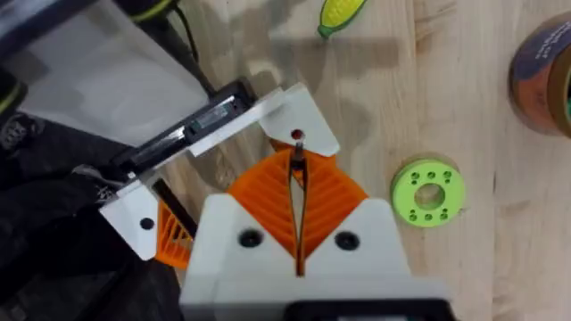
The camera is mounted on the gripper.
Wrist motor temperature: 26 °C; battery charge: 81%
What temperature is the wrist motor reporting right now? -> 26 °C
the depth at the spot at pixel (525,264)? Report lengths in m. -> 0.462 m
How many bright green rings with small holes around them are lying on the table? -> There is one bright green ring on the table.
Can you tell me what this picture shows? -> A gripper with orange ribbed fingers and white mounts is held over a light wooden table with a green ring, a toy that looks like an ear of corn, and a round container at the edge, while a second similar gripper is on the left.
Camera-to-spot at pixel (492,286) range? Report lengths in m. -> 0.474 m
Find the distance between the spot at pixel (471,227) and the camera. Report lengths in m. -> 0.446 m
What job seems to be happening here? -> It looks like grippers are being used to handle small objects on a table, though the exact task isn't clear.
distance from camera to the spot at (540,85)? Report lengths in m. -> 0.328 m
